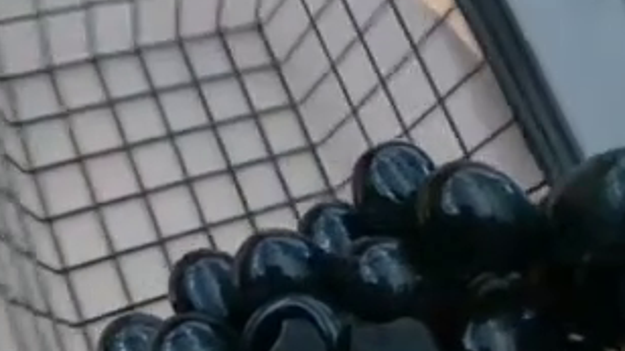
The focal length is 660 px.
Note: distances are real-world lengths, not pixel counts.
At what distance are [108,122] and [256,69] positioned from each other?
9.1 cm

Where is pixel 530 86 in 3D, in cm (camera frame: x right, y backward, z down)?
(13.4, -42.5, -5.4)

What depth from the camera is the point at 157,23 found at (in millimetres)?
386

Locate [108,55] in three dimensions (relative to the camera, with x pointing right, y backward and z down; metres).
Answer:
(-0.115, -0.369, -0.067)

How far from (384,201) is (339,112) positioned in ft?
0.866

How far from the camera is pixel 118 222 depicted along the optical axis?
0.332 m

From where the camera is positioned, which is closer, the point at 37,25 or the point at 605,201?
the point at 605,201

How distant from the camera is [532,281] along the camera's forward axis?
4.81 inches

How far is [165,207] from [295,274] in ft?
0.752

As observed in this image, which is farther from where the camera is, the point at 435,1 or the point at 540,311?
the point at 435,1

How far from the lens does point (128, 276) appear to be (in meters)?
0.321

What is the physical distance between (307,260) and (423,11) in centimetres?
34.6

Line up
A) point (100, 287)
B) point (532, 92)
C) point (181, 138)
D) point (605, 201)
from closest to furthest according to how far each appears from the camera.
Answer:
point (605, 201), point (100, 287), point (181, 138), point (532, 92)

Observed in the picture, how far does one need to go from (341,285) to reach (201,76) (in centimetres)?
27.2

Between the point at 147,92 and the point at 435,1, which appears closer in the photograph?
the point at 147,92

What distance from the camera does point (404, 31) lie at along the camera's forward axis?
414mm

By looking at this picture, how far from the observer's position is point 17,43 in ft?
1.174

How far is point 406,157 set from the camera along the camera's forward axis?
138mm

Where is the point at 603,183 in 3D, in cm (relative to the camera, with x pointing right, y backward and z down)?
(4.8, -11.4, 0.2)

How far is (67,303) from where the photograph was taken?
31.0cm

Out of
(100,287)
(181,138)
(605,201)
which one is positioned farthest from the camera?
(181,138)

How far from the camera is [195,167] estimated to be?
0.355 m
